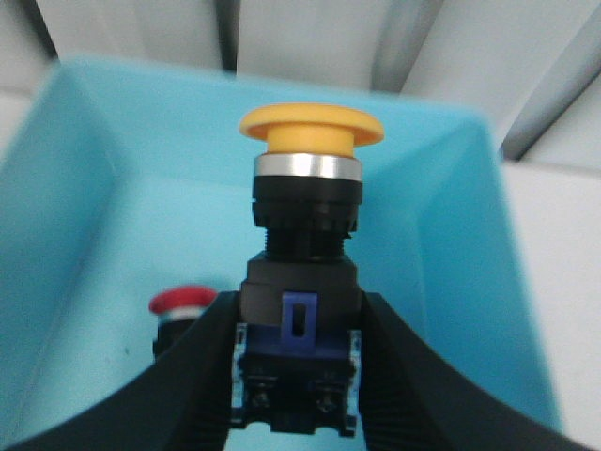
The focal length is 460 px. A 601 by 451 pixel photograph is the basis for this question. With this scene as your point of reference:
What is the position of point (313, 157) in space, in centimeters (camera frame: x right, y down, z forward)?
(0.4, -1.4, 11.3)

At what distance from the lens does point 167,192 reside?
322 mm

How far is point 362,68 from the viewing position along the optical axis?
321mm

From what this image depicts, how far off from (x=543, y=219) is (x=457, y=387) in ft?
1.058

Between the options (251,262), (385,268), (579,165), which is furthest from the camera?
(579,165)

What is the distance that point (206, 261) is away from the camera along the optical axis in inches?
11.74

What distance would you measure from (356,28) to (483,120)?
9.7cm

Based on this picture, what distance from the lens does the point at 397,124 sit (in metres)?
0.267

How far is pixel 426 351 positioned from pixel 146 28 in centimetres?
26.6

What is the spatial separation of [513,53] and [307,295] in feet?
0.799

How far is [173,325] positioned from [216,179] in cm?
11.5

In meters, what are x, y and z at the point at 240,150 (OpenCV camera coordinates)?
(-0.036, -0.040, 0.294)

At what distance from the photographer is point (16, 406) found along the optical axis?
0.235m

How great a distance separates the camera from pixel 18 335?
0.763 ft

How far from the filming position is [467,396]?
2.79 inches

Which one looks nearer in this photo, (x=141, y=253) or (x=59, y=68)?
(x=59, y=68)

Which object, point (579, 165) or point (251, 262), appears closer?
point (251, 262)

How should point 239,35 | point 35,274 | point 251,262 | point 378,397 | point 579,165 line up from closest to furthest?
point 378,397 < point 251,262 < point 35,274 < point 239,35 < point 579,165

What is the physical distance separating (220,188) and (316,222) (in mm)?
224

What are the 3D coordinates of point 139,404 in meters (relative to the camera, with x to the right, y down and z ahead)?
(-0.023, 0.027, 0.068)

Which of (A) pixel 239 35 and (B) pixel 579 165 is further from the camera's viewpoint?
(B) pixel 579 165

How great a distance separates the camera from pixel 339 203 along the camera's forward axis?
11.5cm

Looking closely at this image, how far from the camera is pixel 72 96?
0.840 ft
